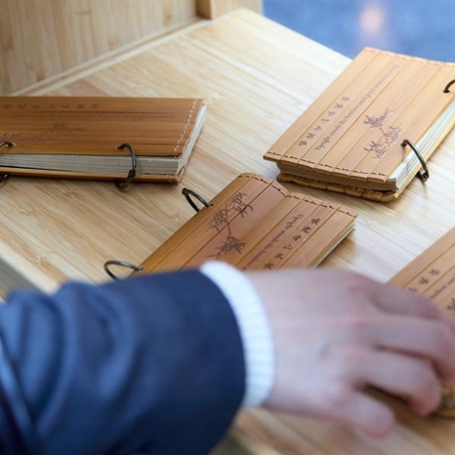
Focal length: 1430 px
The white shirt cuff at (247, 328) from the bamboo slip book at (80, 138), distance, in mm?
342 mm

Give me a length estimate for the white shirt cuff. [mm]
77 mm

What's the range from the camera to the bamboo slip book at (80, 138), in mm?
1084 mm

